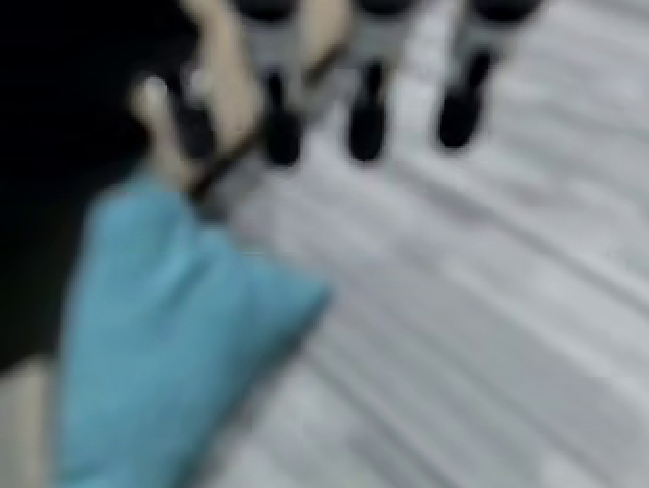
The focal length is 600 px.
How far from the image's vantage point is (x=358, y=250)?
2.487ft

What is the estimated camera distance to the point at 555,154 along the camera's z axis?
72.9cm

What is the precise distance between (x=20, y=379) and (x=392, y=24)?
9.4 cm

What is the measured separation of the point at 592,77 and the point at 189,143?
2.440ft

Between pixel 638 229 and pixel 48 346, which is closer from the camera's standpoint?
pixel 48 346

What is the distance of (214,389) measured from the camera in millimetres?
617

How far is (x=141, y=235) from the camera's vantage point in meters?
0.58

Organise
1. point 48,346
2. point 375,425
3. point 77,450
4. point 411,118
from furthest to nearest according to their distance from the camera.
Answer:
1. point 411,118
2. point 375,425
3. point 77,450
4. point 48,346

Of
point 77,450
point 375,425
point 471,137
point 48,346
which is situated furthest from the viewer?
point 375,425

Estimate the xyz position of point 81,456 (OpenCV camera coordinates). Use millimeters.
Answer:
(-225, 197, 565)

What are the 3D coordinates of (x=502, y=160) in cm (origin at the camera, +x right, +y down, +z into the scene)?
(22.1, -10.4, 75.0)

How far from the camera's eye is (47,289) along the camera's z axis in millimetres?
102

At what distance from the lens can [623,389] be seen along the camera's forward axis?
0.58 metres

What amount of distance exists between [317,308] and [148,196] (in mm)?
240

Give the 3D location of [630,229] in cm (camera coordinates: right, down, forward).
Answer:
(33.4, -1.6, 65.6)

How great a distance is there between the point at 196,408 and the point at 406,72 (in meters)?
0.54

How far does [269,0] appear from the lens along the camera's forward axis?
10.2 centimetres

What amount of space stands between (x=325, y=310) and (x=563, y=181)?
321mm

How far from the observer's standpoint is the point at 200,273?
61.4 centimetres

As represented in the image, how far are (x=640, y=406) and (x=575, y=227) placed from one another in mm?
204

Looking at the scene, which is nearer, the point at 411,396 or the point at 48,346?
the point at 48,346

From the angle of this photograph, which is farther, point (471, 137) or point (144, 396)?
point (144, 396)

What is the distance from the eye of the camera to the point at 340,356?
0.70 meters
